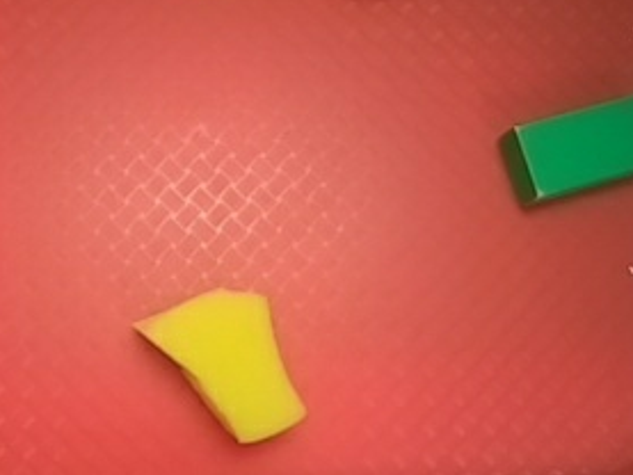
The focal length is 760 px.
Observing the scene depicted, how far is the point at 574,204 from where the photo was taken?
12.50 inches

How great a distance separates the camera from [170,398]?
0.897 feet

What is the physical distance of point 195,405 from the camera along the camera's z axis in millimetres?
275

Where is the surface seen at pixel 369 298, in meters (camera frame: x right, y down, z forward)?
(0.020, 0.023, 0.295)

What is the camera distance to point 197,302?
25.5 centimetres

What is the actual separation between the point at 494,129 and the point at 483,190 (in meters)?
0.026

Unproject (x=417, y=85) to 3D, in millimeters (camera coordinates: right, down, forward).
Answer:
(39, -60, 316)

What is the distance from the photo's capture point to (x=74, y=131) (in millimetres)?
288

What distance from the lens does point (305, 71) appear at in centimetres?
30.9

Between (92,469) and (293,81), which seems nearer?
(92,469)

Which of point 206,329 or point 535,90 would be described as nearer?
point 206,329

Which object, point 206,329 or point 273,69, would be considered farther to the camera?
point 273,69

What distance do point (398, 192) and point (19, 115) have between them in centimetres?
15.0

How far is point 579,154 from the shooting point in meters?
0.308

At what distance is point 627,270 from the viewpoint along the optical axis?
31.6cm

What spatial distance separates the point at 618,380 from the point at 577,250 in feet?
0.175

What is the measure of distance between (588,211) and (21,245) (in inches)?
8.75

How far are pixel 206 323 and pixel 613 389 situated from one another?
0.538 feet

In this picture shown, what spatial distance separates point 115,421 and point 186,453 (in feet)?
0.095

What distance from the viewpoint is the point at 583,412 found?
301 millimetres

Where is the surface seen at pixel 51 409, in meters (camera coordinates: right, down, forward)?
(-0.097, 0.063, 0.265)
